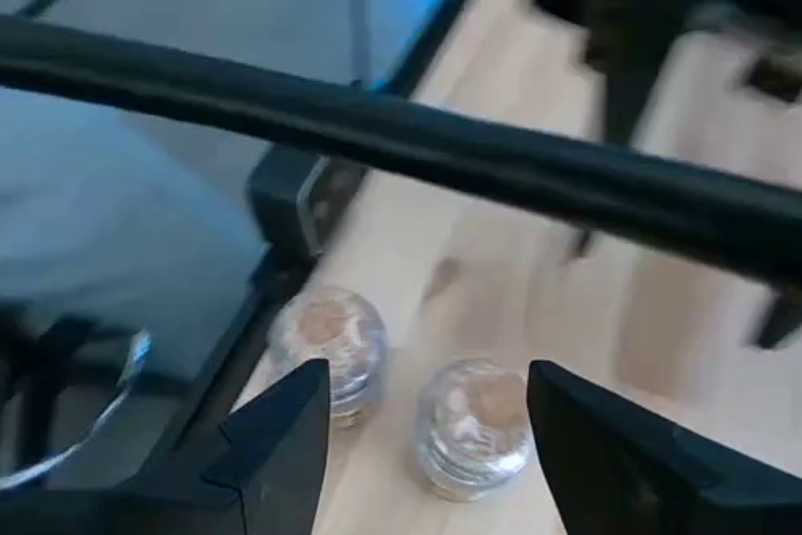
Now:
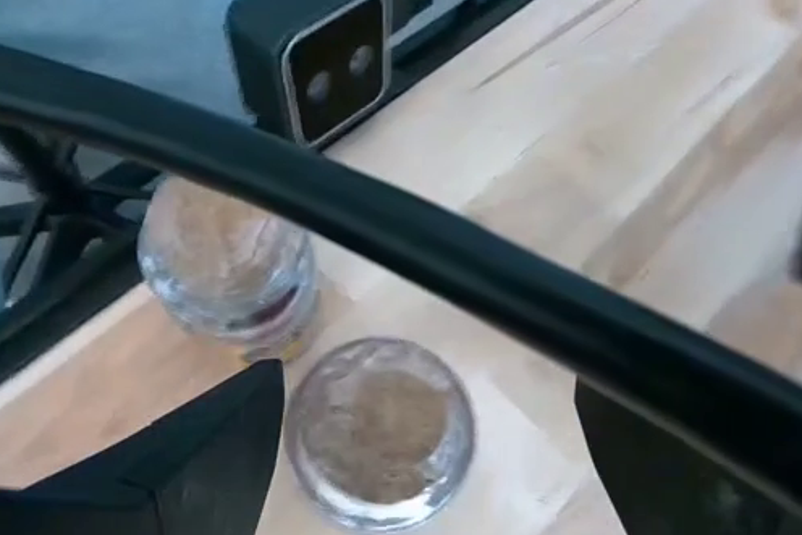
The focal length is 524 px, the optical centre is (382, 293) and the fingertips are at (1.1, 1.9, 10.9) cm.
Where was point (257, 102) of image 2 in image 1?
[279, 235]
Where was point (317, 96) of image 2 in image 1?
[321, 214]
